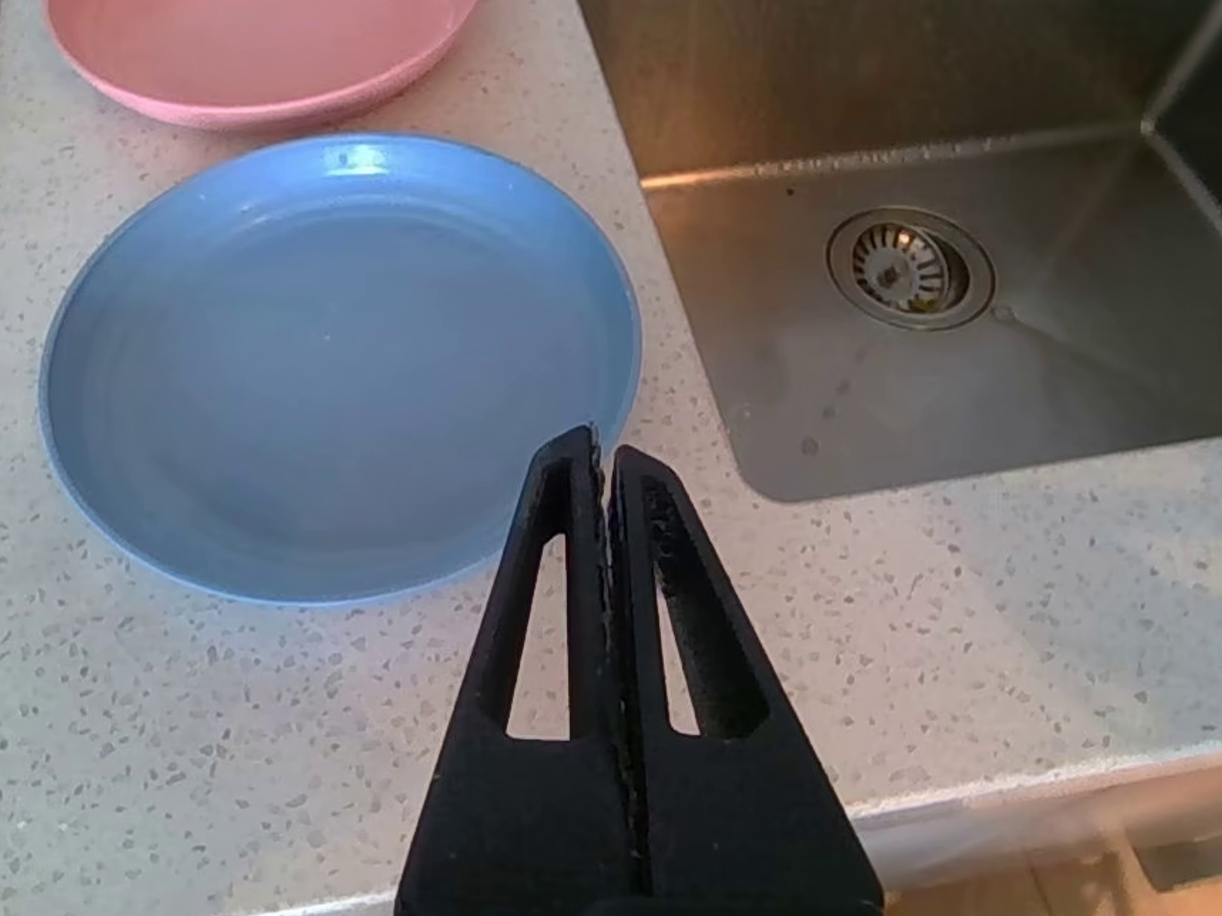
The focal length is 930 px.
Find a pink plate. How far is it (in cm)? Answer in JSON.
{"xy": [227, 53], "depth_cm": 41.5}
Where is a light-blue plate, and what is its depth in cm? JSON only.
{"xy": [348, 321], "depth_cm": 33.6}
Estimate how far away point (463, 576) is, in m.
0.262
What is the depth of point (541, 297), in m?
0.330
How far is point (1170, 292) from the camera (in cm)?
62.0
